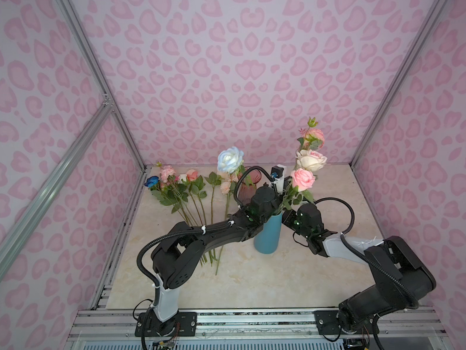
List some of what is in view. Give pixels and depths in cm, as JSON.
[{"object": "pink peony flower stem", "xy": [166, 171], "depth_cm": 104.8}, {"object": "dark blue small flower", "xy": [152, 181], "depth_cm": 107.3}]
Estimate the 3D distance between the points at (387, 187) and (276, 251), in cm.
59.7
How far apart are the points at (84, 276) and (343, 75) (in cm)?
127.2
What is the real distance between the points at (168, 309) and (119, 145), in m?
0.79
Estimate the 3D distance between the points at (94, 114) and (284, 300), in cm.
101.2
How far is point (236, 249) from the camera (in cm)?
92.3
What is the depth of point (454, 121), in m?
0.70
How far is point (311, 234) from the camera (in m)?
0.72
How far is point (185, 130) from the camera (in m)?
1.10
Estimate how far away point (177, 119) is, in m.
1.05
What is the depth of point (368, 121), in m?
1.06
